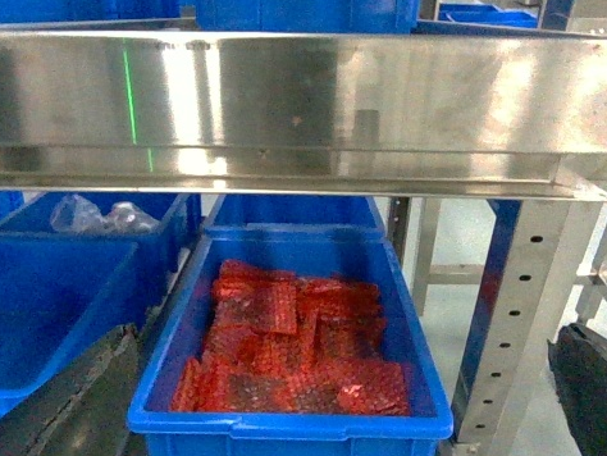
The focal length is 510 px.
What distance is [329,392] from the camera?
684mm

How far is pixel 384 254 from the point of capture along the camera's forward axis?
36.72 inches

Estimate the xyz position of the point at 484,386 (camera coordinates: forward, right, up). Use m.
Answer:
(0.636, 0.223, -0.195)

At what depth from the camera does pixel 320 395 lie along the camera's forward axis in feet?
2.231

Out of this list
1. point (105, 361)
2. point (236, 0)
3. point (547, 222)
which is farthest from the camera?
point (236, 0)

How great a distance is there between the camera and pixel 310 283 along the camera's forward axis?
0.890 metres

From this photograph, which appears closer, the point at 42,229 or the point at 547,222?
the point at 547,222

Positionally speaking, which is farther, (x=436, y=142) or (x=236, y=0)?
(x=236, y=0)

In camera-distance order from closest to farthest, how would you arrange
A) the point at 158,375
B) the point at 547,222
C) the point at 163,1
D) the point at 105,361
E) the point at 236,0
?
the point at 105,361 → the point at 547,222 → the point at 158,375 → the point at 236,0 → the point at 163,1

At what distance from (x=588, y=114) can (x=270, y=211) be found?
3.703 ft

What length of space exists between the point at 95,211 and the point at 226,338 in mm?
583

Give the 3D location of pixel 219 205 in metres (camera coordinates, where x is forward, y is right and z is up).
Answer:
(1.063, -0.174, 0.046)

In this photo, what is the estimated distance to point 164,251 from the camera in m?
1.022

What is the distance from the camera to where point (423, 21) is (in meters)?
0.768

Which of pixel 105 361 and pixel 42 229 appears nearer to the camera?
pixel 105 361

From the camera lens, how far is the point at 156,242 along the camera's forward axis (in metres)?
0.976

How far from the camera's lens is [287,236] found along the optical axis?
969mm

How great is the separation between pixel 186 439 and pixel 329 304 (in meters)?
0.385

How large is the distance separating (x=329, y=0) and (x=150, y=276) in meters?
0.602

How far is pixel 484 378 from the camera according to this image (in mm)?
629

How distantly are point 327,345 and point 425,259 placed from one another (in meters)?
0.545

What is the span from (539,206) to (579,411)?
0.441 m

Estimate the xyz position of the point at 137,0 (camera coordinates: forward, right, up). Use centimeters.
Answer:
(87.4, -28.6, 39.2)
